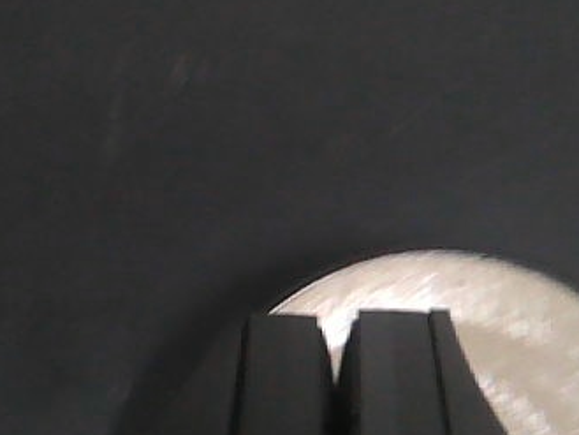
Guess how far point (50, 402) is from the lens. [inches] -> 15.1
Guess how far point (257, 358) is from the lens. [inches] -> 4.0
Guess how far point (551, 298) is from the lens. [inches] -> 14.2
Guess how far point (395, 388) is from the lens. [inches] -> 3.7
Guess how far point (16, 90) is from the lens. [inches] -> 16.6
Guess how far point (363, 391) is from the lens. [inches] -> 3.7
